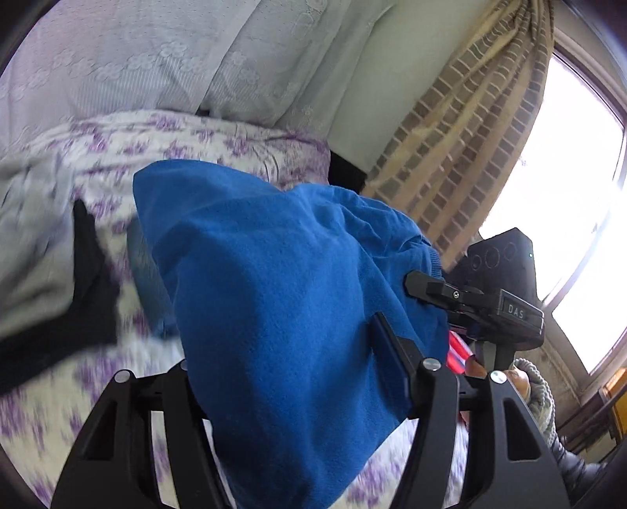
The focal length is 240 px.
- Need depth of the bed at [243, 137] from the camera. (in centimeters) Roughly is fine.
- ~51cm.
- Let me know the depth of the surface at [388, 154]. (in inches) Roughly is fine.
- ~21in.
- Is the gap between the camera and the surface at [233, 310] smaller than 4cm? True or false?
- False.
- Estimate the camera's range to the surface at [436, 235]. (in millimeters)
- ~614mm.
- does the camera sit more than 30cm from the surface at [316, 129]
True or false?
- True.
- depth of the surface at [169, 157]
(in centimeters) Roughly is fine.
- ~36cm.
